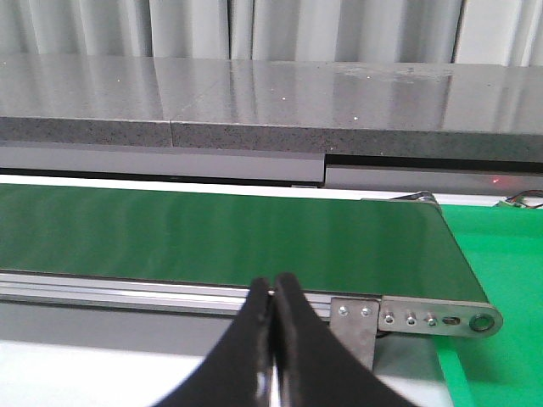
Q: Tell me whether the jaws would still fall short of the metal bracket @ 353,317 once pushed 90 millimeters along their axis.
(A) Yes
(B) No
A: A
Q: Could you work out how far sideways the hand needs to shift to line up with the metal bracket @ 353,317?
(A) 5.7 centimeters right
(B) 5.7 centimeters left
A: A
